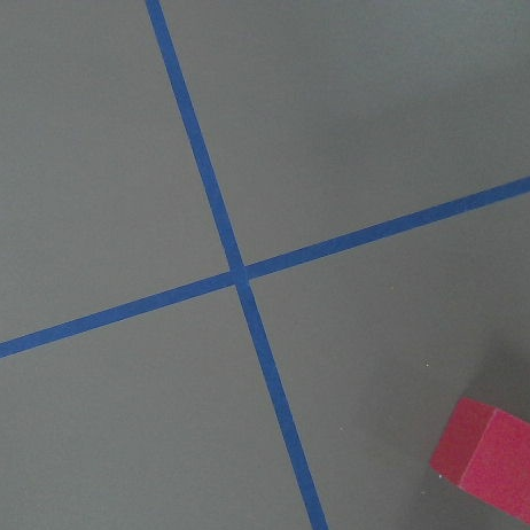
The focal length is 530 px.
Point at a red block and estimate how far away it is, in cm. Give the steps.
Location: (499, 458)
Edges: (481, 501), (521, 420)
Size in pixels = √((521 − 481)² + (501 − 420)²) = 90 px
Actual size ≈ 5.1 cm
Distance = focal length × actual size / size in pixels = 530 × 5.1 / 90 = 30.0 cm
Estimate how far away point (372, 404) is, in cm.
35.7
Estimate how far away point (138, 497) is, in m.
0.363
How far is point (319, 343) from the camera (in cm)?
36.3
